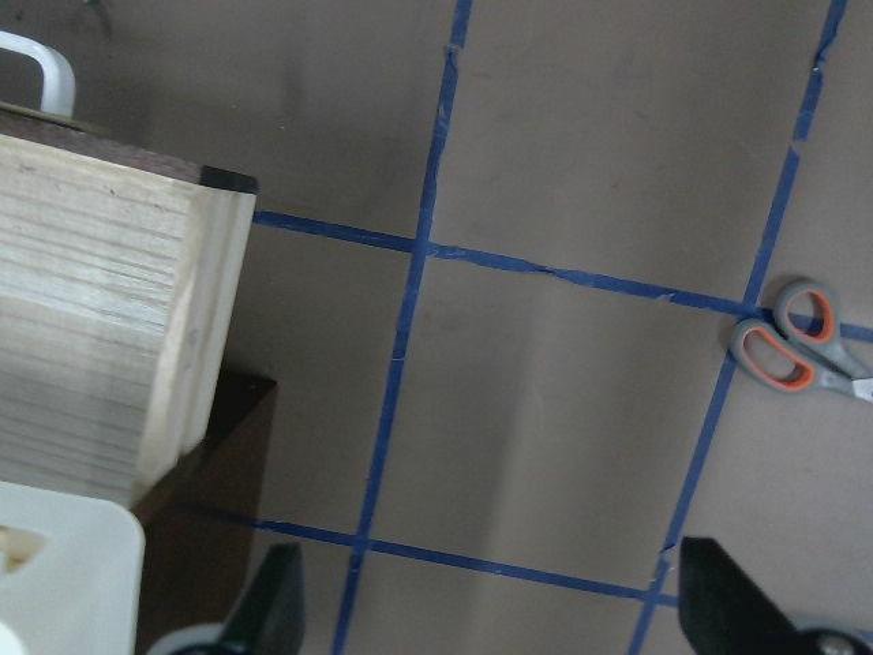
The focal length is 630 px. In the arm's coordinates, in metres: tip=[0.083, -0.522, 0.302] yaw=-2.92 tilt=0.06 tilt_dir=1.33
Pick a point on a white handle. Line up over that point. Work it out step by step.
White handle: at (59, 81)
Going straight down, the gripper lands at: (468, 335)
Offset right in the picture ~ -0.186 m
Offset up in the picture ~ 0.151 m
Picture right, in the arm's axes = (cos(yaw), sin(yaw)) = (cos(-2.92), sin(-2.92)) = (-0.976, -0.220)
Picture up, in the arm's axes = (-sin(yaw), cos(yaw)) = (0.220, -0.976)
Move = offset right * picture right + offset up * picture up = -0.186 * (-0.976, -0.220) + 0.151 * (0.220, -0.976) = (0.215, -0.106) m
Target = tip + move = (0.083, -0.522) + (0.215, -0.106) = (0.298, -0.628) m
Length of the move = sqrt(0.215**2 + (-0.106)**2) = 0.240 m
Lined up to begin with (within 0.02 m)? 0.240 >= 0.02, so no
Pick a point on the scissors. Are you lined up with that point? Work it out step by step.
Scissors: at (820, 355)
Going straight down, the gripper lands at: (468, 335)
Offset right in the picture ~ 0.252 m
Offset up in the picture ~ -0.019 m
Picture right, in the arm's axes = (cos(yaw), sin(yaw)) = (cos(-2.92), sin(-2.92)) = (-0.976, -0.220)
Picture up, in the arm's axes = (-sin(yaw), cos(yaw)) = (0.220, -0.976)
Move = offset right * picture right + offset up * picture up = 0.252 * (-0.976, -0.220) + (-0.019) * (0.220, -0.976) = (-0.250, -0.037) m
Target = tip + move = (0.083, -0.522) + (-0.250, -0.037) = (-0.167, -0.559) m
Length of the move = sqrt((-0.250)**2 + (-0.037)**2) = 0.253 m
Lined up (within 0.02 m)? 0.253 >= 0.02, so no
